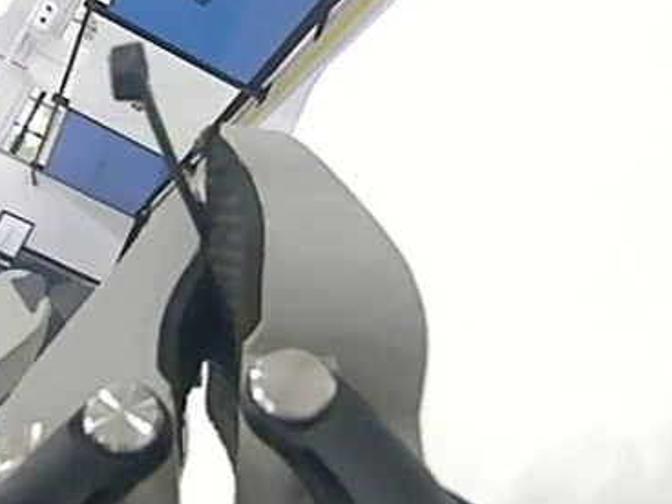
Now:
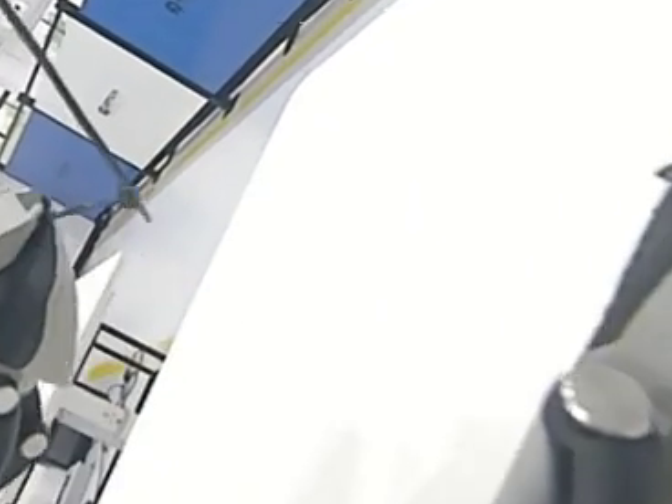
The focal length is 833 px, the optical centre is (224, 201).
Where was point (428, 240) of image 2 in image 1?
[457, 226]
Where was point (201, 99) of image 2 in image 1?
[234, 90]
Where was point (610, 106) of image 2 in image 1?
[641, 79]
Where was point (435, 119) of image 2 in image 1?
[461, 101]
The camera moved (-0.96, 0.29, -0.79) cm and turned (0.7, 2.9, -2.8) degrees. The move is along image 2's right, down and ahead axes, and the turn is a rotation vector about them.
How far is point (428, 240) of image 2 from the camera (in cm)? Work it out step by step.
Same point in image 1: (457, 226)
Lens distortion: small
With the camera's turn undone = (457, 226) rotated by (-0.7, -2.9, 2.8) degrees = (411, 246)
Parallax in x = 411 − 428 = -17 px
Pixels from centre = 411 − 224 = 187 px
Depth = (focal length × move right − pixels from centre × move ahead) / parallax = (833 × (-0.96) − 187 × (-0.79)) / (-17) = (-799.68 − (-147.73)) / (-17) = -651.95 / (-17) = 38.4 cm
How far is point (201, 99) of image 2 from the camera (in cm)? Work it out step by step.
Same point in image 1: (234, 90)
Lens distortion: small
With the camera's turn undone = (234, 90) rotated by (-0.7, -2.9, 2.8) degrees = (197, 100)
Parallax in x = 197 − 201 = -4 px, too small to triangulate
Depth ≈ 394.5 cm
